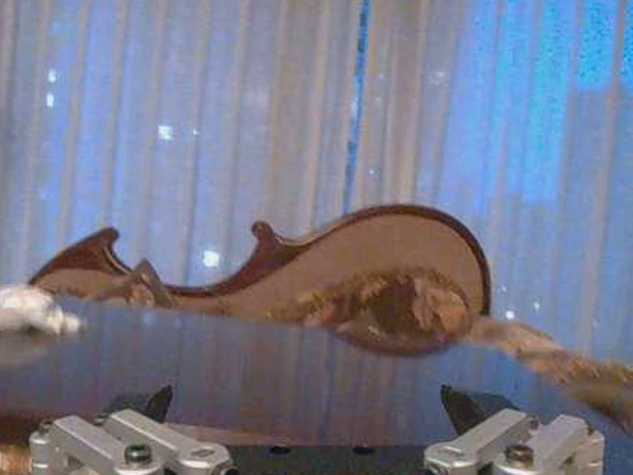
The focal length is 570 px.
- Estimate depth: pixel x=431, y=35.
[1] 0.69 m
[2] 2.72 m
[3] 5.38 m
[4] 1.37 m
- 2
- how far between pixel x=15, y=69 and pixel x=431, y=35
[1] 1.07 m
[2] 2.00 m
- 2
- What's the range from the camera to pixel x=6, y=404?
[1] 0.34 m
[2] 0.58 m
- 1
- Which object, pixel x=288, y=270 or pixel x=412, y=98, has more distance to the camera?
[1] pixel x=288, y=270
[2] pixel x=412, y=98
- 2
- Checking: how far is pixel x=338, y=0 from my camera right now?
[1] 1.41 m
[2] 2.69 m
- 2
- What's the distance from my viewpoint to pixel x=154, y=188?
[1] 2.73 m
[2] 1.70 m
- 1
- What is the Euclidean distance between pixel x=288, y=270 and pixel x=6, y=404?
[1] 1.69 m
[2] 1.09 m
[3] 4.11 m
[4] 2.64 m
- 1
